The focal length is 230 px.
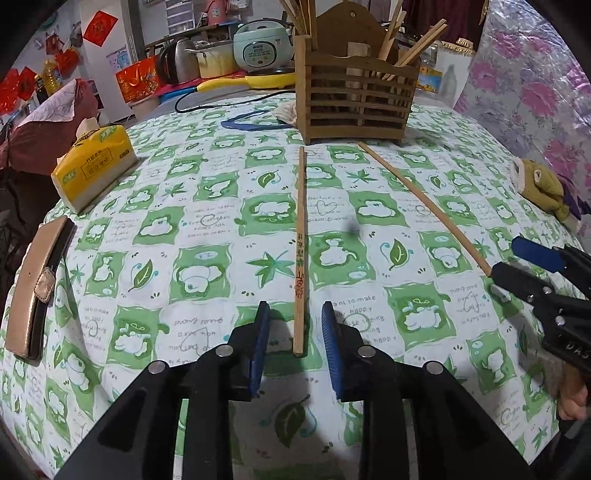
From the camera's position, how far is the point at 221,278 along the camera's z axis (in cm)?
14.0

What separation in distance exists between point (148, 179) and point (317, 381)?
26.4cm

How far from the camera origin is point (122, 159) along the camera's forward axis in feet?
0.71

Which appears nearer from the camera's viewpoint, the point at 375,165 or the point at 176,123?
the point at 375,165

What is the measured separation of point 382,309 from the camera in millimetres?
129

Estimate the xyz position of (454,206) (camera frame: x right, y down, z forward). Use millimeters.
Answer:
(164, -47, 191)

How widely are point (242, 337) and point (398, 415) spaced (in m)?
0.06

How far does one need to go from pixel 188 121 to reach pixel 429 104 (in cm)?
62.3

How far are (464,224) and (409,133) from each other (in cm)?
19.8

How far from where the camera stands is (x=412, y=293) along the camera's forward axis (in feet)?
0.44

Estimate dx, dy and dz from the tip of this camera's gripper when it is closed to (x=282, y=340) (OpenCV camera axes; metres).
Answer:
(-0.008, 0.014, -0.013)

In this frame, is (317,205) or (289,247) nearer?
(289,247)

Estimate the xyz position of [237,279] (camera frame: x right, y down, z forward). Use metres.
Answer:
(-0.037, 0.017, 0.140)

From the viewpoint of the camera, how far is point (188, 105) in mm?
424

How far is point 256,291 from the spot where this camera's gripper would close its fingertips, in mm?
27

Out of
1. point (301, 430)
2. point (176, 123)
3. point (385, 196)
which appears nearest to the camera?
point (301, 430)

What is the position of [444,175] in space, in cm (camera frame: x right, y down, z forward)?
(18.1, -9.3, 22.4)

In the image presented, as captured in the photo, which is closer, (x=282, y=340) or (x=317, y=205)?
(x=282, y=340)

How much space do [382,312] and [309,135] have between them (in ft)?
0.71

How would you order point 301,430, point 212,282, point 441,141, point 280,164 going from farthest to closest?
1. point 441,141
2. point 280,164
3. point 212,282
4. point 301,430

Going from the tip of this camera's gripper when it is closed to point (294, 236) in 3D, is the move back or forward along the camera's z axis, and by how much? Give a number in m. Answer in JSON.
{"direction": "forward", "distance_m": 0.032}

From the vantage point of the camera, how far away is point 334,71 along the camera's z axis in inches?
7.27

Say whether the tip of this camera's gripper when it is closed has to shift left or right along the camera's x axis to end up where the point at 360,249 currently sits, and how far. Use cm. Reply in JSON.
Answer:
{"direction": "right", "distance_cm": 4.6}

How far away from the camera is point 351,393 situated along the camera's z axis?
63 millimetres

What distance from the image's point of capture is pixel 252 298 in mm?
132

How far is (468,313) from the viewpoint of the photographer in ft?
0.40
